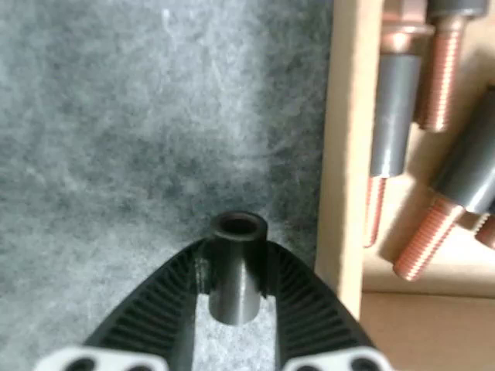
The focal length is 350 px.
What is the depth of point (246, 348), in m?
0.146
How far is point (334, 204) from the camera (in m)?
0.102
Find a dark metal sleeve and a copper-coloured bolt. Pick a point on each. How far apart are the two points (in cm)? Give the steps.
Dark metal sleeve: at (399, 69), depth: about 10.1 cm
Copper-coloured bolt: at (444, 212), depth: about 11.5 cm
Offset across the image: about 4.7 cm
Depth offset = 11.5 - 10.1 = 1.4 cm
Straight-line distance = sqrt(offset across the image^2 + depth offset^2) = sqrt(4.7^2 + 1.4^2) = 4.9 cm
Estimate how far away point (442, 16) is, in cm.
10.2
